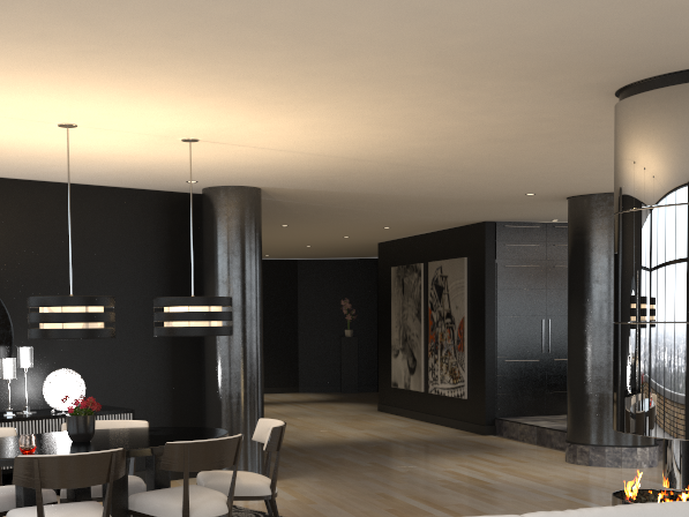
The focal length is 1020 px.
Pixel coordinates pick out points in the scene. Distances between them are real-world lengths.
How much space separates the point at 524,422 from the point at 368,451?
2.16 meters

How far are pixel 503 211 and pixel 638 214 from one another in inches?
261

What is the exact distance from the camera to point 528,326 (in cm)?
1325

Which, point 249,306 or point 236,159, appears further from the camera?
point 249,306

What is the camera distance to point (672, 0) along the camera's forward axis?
13.6ft

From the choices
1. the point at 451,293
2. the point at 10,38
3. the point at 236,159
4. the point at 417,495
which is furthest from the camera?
the point at 451,293

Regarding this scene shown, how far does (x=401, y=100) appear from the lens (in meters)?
5.86

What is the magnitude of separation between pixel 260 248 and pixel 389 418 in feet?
21.3

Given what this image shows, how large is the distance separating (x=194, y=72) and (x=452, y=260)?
9166 mm

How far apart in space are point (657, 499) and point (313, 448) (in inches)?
266

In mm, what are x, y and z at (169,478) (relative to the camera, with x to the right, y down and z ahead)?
(-1163, 1455, 6605)

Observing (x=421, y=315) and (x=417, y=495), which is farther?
(x=421, y=315)

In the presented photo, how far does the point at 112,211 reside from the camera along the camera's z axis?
9.22 meters

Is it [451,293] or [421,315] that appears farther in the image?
[421,315]

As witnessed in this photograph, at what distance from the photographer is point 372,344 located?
20.9 meters

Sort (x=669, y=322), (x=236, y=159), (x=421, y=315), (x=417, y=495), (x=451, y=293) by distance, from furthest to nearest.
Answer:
(x=421, y=315)
(x=451, y=293)
(x=417, y=495)
(x=236, y=159)
(x=669, y=322)

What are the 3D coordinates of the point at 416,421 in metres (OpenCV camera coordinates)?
(1.05, 2.38, 14.78)

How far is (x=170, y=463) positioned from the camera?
5.92 metres

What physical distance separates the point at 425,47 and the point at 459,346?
9.26 meters

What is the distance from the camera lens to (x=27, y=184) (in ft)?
28.5

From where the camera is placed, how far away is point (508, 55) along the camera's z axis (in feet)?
16.1

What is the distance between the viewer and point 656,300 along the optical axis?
5317mm

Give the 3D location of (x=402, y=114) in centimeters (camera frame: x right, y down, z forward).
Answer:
(34, -85, 625)
